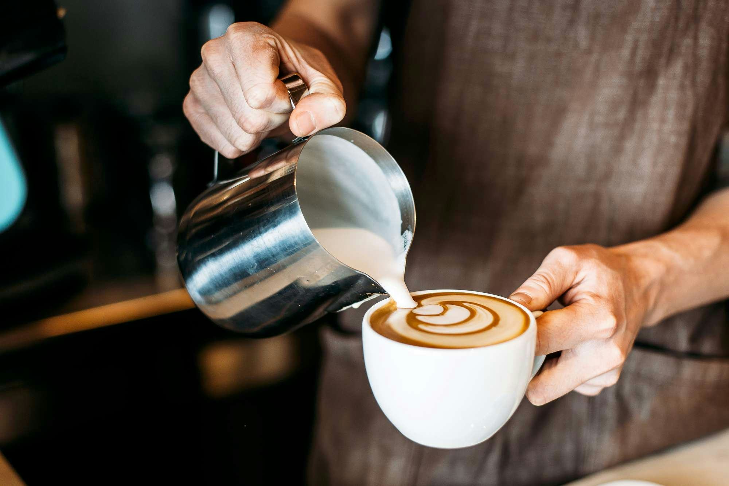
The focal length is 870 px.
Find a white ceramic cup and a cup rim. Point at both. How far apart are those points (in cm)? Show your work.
White ceramic cup: at (449, 382), depth ≈ 43.9 cm
Cup rim: at (449, 349), depth ≈ 43.4 cm
Difference in the image plane ≈ 1.7 cm
Depth difference = 43.9 - 43.4 = 0.5 cm
Distance = sqrt(difference in the image plane^2 + depth difference^2) = sqrt(1.7^2 + 0.5^2) = 1.8 cm
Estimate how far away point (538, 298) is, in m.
0.49
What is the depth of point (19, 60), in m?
0.54
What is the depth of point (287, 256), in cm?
47.5
